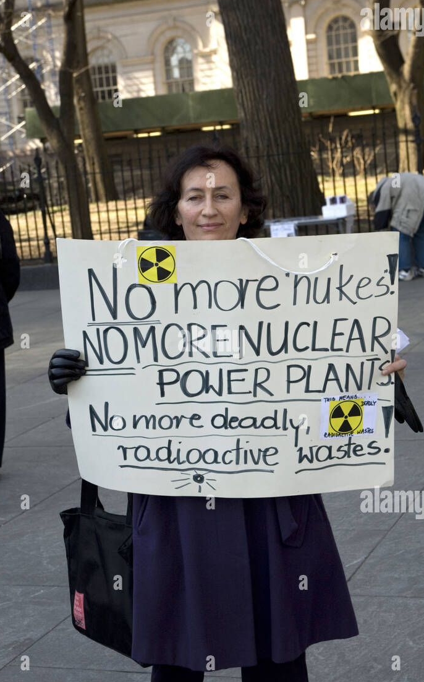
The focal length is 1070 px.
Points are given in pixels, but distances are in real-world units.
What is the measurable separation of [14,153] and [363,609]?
38.5 metres

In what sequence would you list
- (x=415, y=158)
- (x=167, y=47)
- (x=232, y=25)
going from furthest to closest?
(x=167, y=47), (x=415, y=158), (x=232, y=25)

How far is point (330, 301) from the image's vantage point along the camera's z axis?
2.91m

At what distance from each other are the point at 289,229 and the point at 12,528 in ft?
26.2

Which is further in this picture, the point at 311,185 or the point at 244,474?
the point at 311,185

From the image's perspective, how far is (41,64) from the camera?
120 ft

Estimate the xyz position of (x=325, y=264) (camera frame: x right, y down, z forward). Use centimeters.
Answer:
(30, -20, 288)

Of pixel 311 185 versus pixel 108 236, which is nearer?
pixel 311 185

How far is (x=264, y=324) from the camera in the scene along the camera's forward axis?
2.93 m

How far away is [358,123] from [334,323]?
3080 cm

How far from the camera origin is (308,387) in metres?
2.95

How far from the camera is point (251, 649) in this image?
2673 mm

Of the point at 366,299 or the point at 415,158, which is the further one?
the point at 415,158

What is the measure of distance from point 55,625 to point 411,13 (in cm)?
2965

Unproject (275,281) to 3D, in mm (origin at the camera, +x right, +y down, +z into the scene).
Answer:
(172, -160, 2910)

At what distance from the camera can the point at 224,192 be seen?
291 cm

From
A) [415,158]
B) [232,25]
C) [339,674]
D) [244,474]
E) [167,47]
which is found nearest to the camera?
[244,474]

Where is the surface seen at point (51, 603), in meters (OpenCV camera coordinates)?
(-0.72, 1.18, 4.77)

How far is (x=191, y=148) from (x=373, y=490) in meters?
3.46

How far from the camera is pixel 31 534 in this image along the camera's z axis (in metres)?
5.70

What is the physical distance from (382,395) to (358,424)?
0.10 m

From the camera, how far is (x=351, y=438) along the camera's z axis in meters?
2.94

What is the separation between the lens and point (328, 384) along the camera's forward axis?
2.92 m
